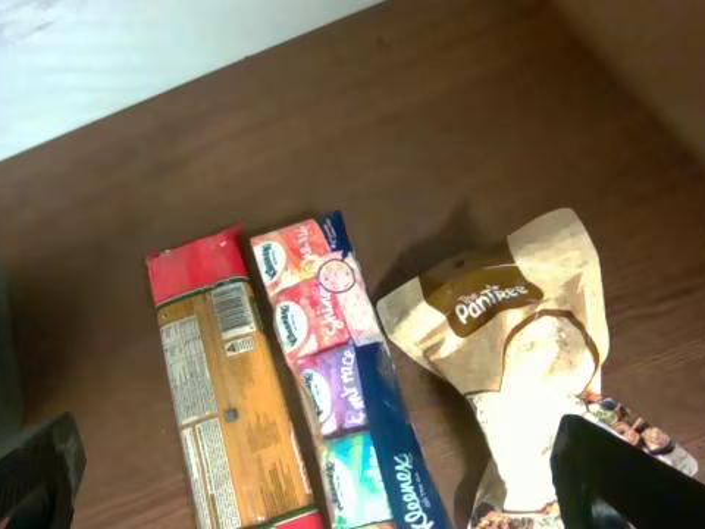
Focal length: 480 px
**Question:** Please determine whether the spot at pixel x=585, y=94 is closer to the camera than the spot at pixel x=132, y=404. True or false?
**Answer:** False.

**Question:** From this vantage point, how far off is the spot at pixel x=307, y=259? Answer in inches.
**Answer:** Around 13.8 in.

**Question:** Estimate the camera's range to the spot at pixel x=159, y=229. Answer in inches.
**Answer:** 17.6 in, roughly.

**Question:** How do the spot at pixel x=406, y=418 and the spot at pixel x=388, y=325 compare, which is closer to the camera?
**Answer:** The spot at pixel x=406, y=418 is the nearer one.

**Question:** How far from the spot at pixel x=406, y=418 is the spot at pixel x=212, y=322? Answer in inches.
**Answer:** Best guess: 6.5 in.

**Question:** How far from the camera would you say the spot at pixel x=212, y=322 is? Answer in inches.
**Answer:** Looks like 14.5 in.

